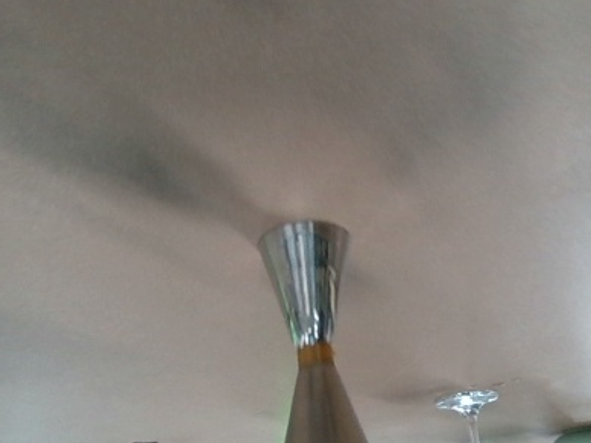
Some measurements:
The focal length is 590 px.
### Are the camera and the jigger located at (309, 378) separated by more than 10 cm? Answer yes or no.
Yes

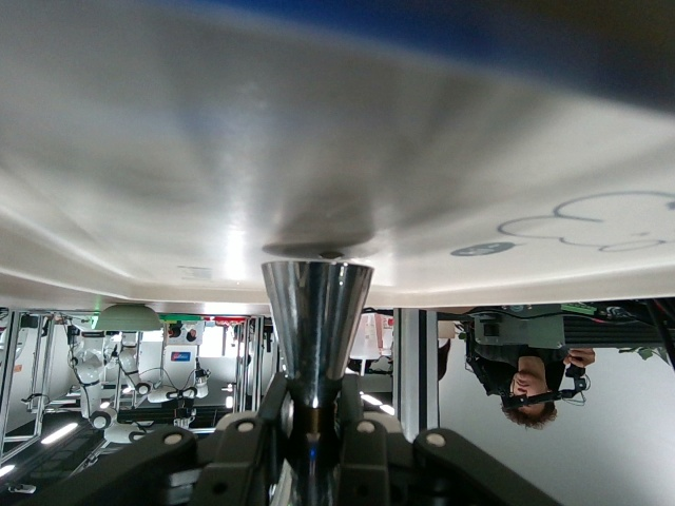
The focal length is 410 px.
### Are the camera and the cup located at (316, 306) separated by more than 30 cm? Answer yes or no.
No

